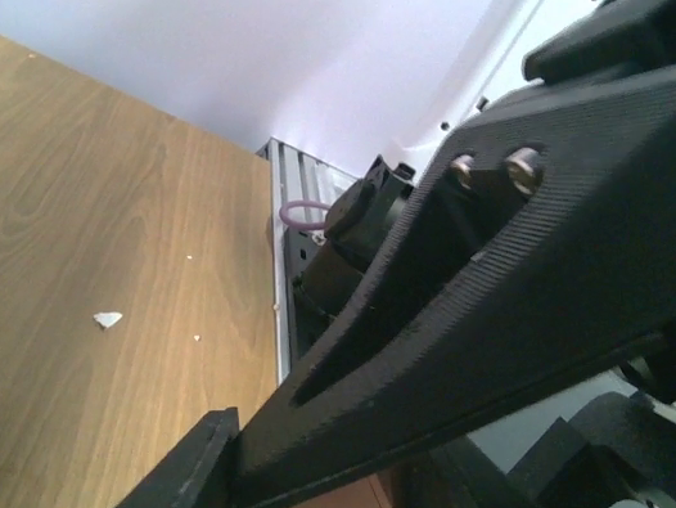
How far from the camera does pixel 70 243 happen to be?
1.135ft

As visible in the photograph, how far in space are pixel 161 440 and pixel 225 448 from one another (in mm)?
229

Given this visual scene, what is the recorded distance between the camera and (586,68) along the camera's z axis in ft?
0.261

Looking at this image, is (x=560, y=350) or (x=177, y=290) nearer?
(x=560, y=350)

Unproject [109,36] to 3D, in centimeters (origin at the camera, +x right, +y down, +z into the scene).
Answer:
(-25.6, -24.4, 55.6)

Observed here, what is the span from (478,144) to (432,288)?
0.084ft

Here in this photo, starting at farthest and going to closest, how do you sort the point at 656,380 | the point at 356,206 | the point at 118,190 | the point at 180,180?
the point at 180,180, the point at 118,190, the point at 356,206, the point at 656,380

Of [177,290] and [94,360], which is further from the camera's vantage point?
[177,290]

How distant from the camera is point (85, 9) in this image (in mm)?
537

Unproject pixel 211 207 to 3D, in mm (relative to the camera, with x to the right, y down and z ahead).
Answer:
(-121, -44, 480)

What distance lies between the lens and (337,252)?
0.400 meters

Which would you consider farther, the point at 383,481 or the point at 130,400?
the point at 130,400

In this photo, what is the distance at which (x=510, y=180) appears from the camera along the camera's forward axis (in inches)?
2.88

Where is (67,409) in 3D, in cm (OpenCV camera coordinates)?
(-14.3, 8.2, 25.8)

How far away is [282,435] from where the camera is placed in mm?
72

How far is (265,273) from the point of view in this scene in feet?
1.468

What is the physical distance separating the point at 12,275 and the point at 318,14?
17.20 inches

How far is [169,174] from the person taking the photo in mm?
483

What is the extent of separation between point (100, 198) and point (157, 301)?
0.368 feet

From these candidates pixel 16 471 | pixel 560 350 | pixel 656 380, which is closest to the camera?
pixel 560 350

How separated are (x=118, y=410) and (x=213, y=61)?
1.471 ft

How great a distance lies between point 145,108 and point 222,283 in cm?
26.9

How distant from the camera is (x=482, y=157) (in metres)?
0.082
